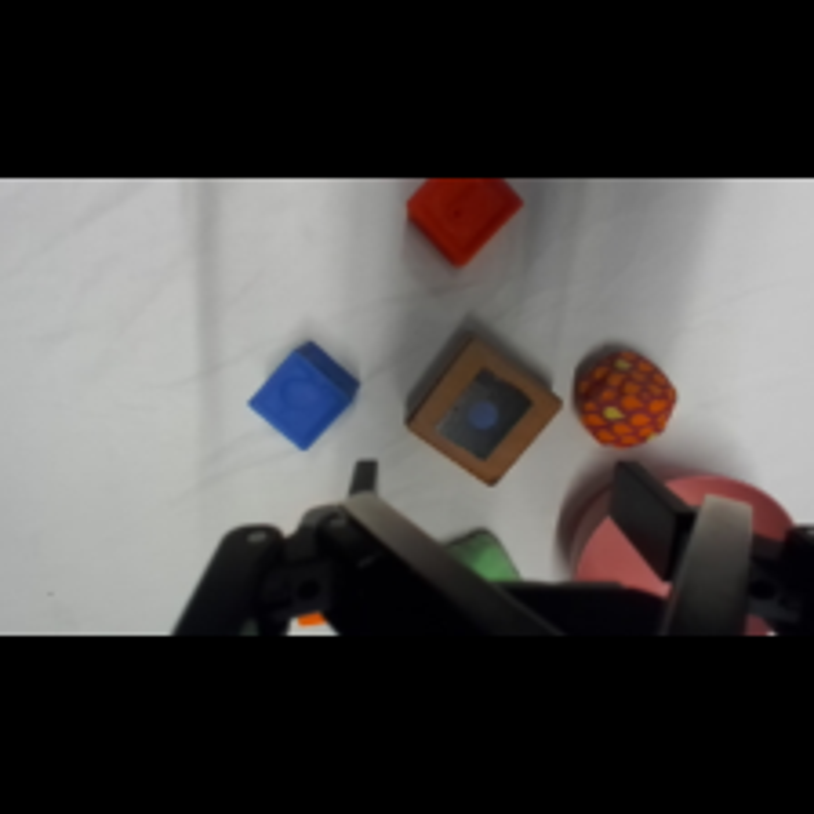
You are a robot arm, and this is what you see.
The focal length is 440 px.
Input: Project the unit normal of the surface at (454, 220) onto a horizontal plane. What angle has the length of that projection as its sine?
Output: 5°
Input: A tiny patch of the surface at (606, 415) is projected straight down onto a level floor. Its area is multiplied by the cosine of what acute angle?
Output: 32°
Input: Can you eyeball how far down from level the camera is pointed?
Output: 76°
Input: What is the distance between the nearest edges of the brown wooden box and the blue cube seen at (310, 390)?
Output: 2 inches
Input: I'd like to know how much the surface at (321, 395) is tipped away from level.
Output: 1°
